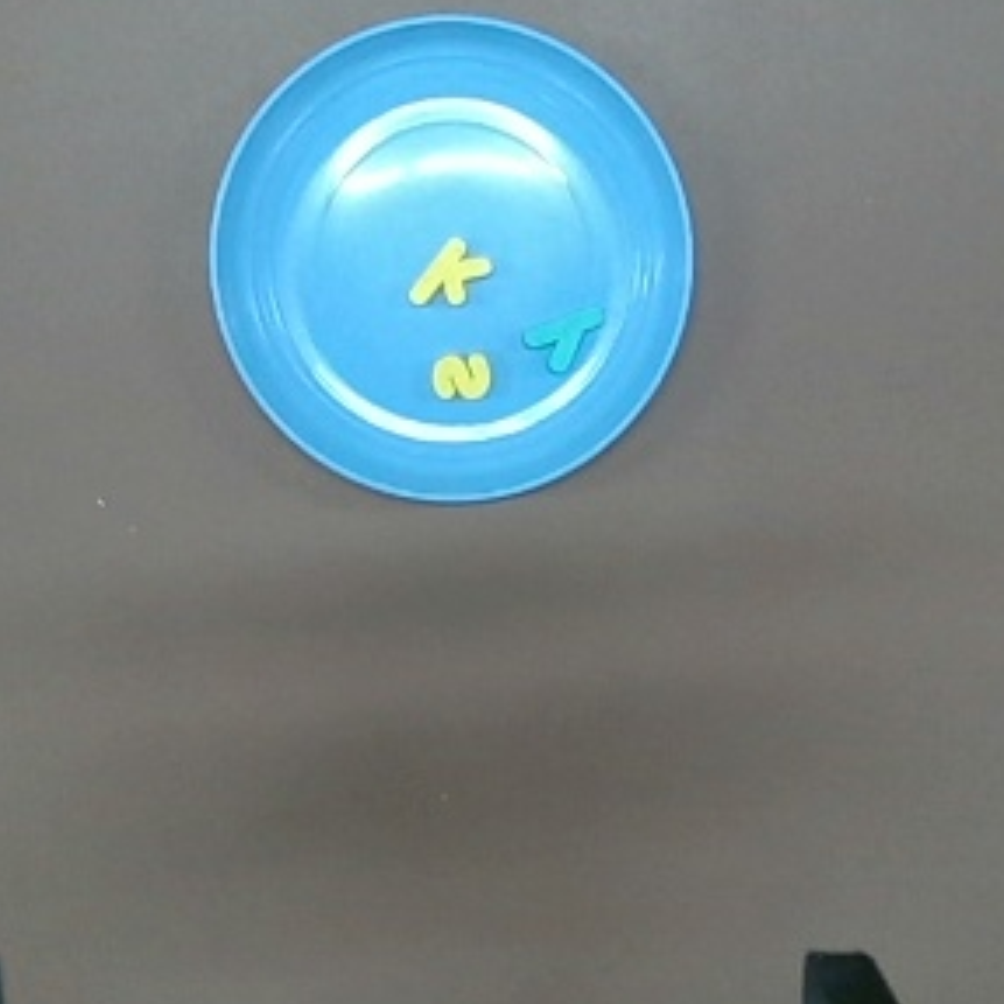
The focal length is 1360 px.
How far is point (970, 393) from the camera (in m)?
0.59
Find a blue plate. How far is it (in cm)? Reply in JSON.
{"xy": [449, 229], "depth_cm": 56.9}
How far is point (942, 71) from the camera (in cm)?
56.8
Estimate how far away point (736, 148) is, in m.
0.57
